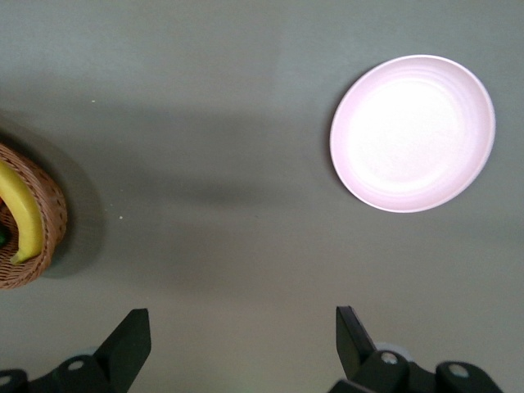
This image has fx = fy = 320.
Would telling the robot to swing its gripper leftward in the camera frame send it toward it or away from it, with respect to the banana? Answer: Toward it.
Suppose the banana were carried across to the other side of the gripper. Would the gripper then be to the right of it, as the camera sees it? Answer: No.
